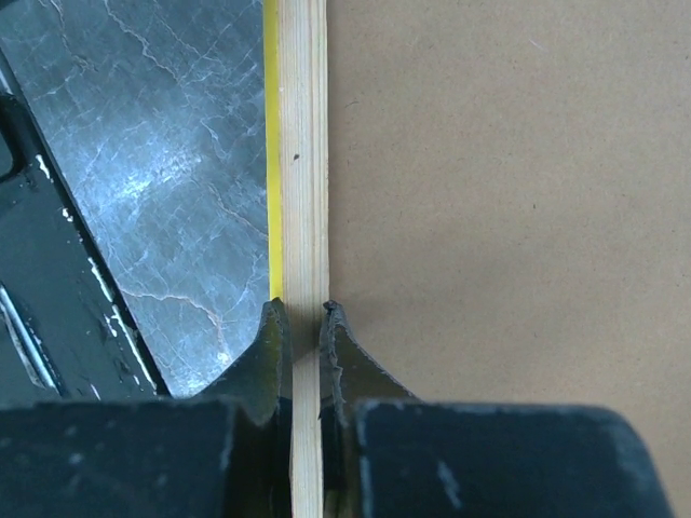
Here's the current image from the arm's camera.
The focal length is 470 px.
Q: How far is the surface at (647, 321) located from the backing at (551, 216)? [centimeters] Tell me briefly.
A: About 6.1 cm.
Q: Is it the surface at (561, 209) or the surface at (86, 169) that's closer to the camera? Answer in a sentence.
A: It's the surface at (561, 209).
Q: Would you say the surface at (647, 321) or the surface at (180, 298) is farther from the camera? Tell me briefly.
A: The surface at (180, 298), by depth.
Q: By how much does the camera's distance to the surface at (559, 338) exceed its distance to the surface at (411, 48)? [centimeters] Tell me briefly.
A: Looks like 3.5 cm.
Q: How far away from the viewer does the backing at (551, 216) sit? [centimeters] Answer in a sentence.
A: I'd estimate 17.0 cm.
